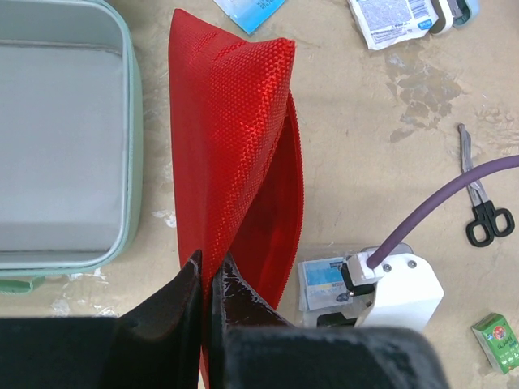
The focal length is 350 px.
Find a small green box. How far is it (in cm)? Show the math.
Position in the image: (503, 348)
Edge pixels: (483, 351), (513, 334)
Span in pixels = √((513 − 483)² + (351 − 334)²) = 34 px
Physical span ≈ 3.7 cm
Distance from the camera = focal length × physical span / span in pixels = 350 × 3.7 / 34 = 38.1 cm
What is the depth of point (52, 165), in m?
0.343
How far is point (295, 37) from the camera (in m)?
0.391
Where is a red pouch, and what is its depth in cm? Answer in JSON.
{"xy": [238, 169], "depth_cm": 9.7}
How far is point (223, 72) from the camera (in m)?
0.099
